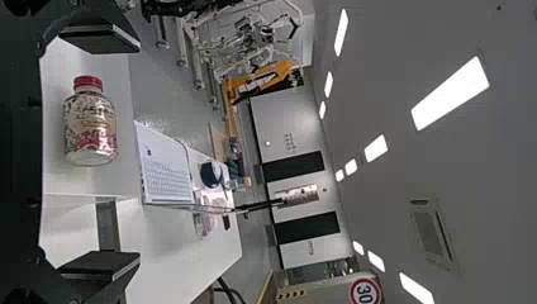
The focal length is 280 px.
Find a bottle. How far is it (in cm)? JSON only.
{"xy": [90, 136], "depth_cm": 38.0}
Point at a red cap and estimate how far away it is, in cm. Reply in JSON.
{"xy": [82, 80], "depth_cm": 41.0}
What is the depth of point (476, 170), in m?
2.432
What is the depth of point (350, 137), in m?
6.706
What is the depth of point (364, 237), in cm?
748.4
